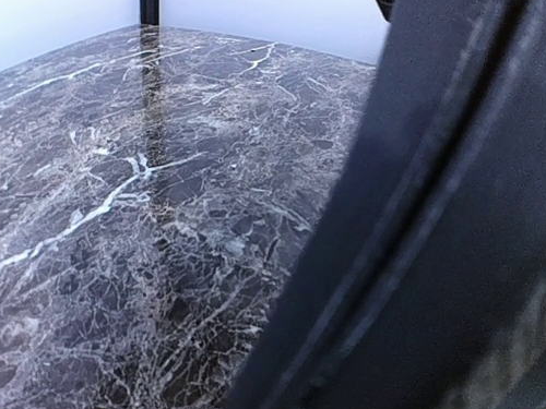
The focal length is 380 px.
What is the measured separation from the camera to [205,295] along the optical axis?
166mm

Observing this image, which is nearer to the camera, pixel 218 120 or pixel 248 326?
pixel 248 326

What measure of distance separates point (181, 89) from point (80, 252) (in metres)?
0.229

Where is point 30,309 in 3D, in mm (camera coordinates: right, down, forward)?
(-113, 48, 144)

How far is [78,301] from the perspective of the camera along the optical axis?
153 mm

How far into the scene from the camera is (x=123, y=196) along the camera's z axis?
0.216 meters

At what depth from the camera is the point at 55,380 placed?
0.397ft

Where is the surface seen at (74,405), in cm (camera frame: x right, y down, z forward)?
(-7.6, 7.6, 11.4)

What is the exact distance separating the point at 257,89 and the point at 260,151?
126mm

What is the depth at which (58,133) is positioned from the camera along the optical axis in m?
0.272

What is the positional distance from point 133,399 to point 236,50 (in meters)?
0.466

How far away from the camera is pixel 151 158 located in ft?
0.830

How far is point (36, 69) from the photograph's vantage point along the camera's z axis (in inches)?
16.15

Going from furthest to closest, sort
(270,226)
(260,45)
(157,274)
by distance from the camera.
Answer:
(260,45)
(270,226)
(157,274)

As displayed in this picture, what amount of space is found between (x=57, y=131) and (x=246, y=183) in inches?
6.90

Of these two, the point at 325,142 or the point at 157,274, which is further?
the point at 325,142

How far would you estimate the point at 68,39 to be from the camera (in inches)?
20.85

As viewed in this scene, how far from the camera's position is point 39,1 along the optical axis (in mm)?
447

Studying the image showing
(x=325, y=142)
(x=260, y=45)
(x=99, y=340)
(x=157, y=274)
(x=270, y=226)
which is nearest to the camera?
(x=99, y=340)

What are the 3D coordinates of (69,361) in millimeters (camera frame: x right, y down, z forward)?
(-84, 64, 129)

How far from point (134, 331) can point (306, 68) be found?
392 mm

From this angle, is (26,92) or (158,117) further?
(26,92)
